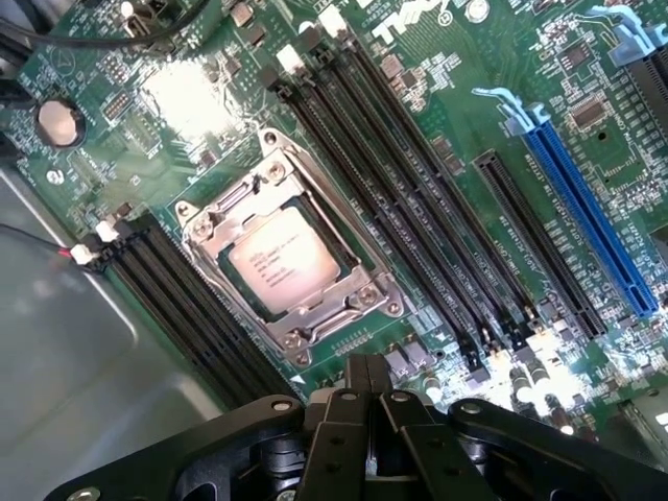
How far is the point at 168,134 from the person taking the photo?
188mm

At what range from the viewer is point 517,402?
0.198 metres

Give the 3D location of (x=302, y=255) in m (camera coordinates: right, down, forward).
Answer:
(-0.014, 0.000, 0.186)

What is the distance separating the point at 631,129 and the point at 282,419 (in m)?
0.162

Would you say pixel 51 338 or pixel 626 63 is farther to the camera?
pixel 51 338

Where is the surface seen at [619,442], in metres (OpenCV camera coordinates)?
(0.134, 0.087, 0.190)

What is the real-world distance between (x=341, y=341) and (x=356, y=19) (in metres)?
0.143

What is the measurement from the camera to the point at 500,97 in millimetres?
147

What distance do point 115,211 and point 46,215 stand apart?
0.128ft

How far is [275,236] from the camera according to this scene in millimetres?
186

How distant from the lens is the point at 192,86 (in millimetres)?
179

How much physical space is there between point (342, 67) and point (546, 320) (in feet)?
0.460

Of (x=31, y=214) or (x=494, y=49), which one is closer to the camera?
(x=494, y=49)

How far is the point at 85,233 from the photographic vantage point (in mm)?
215

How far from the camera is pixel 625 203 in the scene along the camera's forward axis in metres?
0.162

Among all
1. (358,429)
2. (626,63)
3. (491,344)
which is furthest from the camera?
(491,344)

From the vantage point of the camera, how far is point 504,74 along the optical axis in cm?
15.6
